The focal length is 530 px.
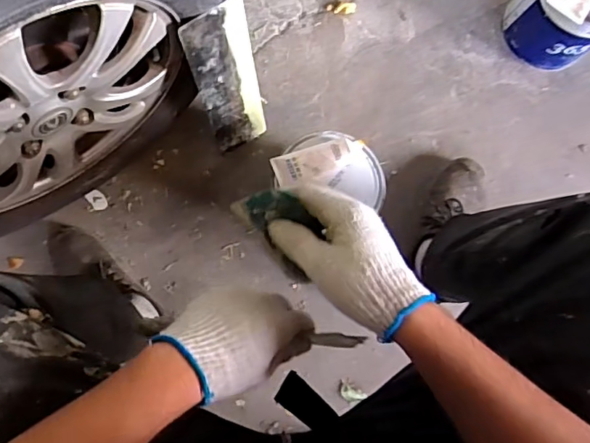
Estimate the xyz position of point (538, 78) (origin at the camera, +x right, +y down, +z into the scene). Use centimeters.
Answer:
(42.2, -25.2, 97.5)

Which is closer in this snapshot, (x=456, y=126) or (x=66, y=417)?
(x=66, y=417)

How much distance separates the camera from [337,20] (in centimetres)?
93.6

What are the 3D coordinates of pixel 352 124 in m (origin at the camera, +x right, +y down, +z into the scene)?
(0.093, -0.165, 0.905)

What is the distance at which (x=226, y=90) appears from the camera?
73.2 centimetres

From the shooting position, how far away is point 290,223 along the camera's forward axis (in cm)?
42.7

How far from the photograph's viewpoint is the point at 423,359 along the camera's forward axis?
39.8cm

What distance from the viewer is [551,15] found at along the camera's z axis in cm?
85.1

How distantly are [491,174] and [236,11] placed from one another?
0.515m

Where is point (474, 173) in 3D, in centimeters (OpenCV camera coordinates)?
(27.7, -7.7, 87.1)

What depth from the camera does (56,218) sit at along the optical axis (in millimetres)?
819

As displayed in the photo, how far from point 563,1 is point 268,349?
0.709 meters

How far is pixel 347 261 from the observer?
392 millimetres

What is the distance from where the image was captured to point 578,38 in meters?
0.891

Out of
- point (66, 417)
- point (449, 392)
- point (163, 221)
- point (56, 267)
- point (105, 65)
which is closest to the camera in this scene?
point (66, 417)

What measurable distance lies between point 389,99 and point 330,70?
0.112 metres

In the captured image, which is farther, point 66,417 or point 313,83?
point 313,83

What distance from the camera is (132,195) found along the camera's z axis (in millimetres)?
840

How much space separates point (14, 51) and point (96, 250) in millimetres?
385

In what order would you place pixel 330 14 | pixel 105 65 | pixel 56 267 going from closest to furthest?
pixel 105 65 → pixel 56 267 → pixel 330 14

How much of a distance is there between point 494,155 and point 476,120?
7.4cm

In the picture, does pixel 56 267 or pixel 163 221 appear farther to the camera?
pixel 163 221

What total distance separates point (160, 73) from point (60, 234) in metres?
0.298
